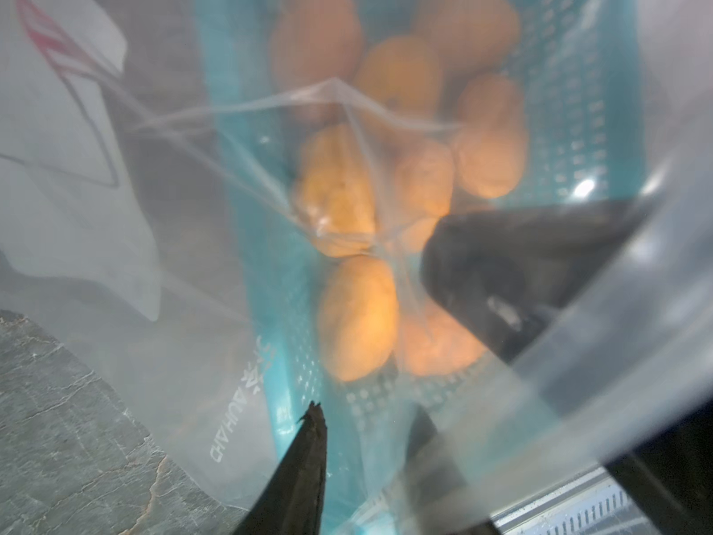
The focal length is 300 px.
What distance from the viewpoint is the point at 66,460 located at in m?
0.23

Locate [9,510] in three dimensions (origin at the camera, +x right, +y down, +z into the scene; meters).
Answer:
(-0.242, 0.158, 0.225)

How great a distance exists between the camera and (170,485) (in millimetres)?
247

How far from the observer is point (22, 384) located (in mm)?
219

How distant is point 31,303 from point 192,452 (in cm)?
15.4

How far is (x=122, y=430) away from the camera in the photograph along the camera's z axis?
23.6cm

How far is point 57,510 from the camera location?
231 millimetres

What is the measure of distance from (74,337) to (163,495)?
13.3 centimetres

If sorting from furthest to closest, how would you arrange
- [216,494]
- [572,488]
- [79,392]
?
1. [572,488]
2. [216,494]
3. [79,392]

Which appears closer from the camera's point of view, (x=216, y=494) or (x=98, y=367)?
(x=98, y=367)

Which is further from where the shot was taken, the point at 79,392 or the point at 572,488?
the point at 572,488

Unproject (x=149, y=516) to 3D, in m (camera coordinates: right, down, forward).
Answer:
(-0.160, 0.180, 0.245)

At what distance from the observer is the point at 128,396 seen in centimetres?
23.6

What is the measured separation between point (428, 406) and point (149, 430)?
0.22 metres

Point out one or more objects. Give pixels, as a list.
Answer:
- potatoes [358, 320]

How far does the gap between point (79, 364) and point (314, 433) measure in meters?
0.24

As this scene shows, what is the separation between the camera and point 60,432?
0.23 m

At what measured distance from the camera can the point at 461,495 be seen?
0.217ft
